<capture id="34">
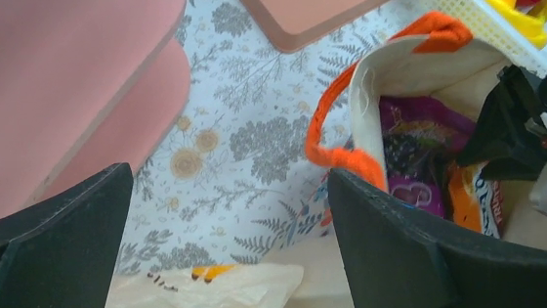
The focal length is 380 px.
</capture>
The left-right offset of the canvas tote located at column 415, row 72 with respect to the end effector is 17.0 centimetres right.
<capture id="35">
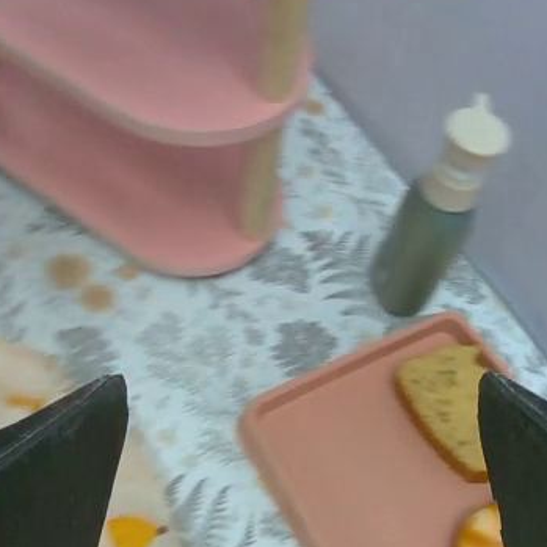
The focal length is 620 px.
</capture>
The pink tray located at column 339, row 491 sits 36.2 centimetres from the gripper's fingertips.
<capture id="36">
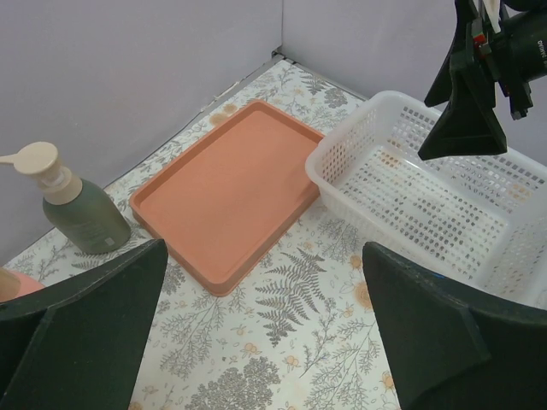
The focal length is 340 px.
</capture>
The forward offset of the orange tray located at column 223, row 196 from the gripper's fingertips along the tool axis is 30.6 centimetres.
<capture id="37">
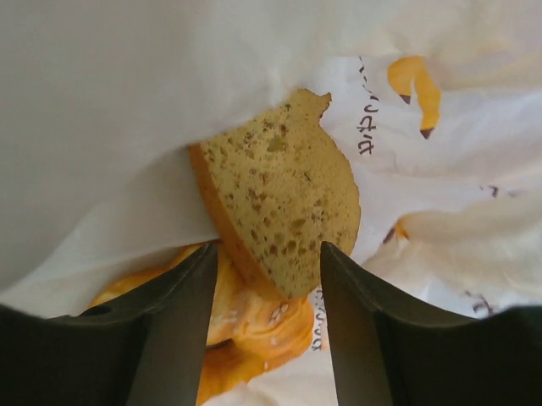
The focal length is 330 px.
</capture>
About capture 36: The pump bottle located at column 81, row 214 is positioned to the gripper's left.
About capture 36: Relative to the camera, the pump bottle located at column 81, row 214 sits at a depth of 44.6 centimetres.
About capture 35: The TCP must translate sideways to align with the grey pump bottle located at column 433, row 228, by 10.2 centimetres right.
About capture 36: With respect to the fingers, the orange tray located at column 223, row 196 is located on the left.
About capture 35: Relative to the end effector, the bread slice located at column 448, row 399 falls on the right.
